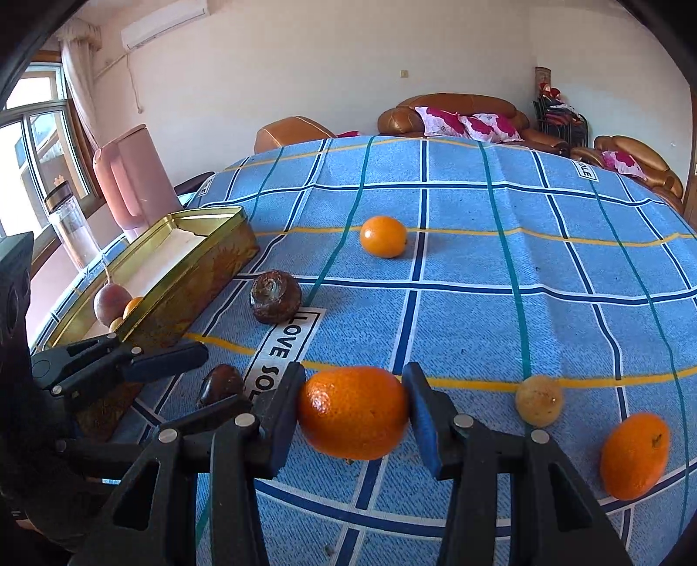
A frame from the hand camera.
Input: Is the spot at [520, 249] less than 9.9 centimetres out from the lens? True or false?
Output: False.
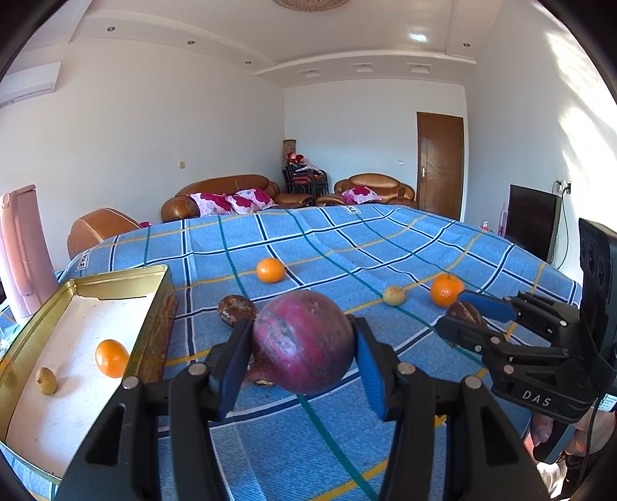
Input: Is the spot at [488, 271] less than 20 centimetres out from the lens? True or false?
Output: False.
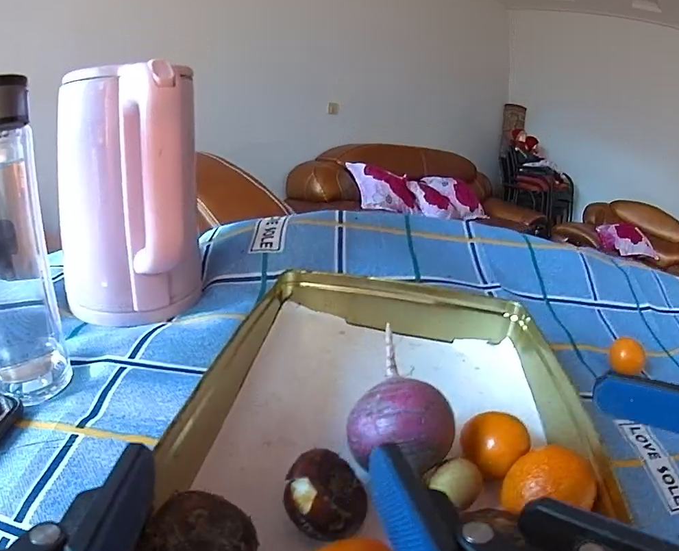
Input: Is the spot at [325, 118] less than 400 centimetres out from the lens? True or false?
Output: True.
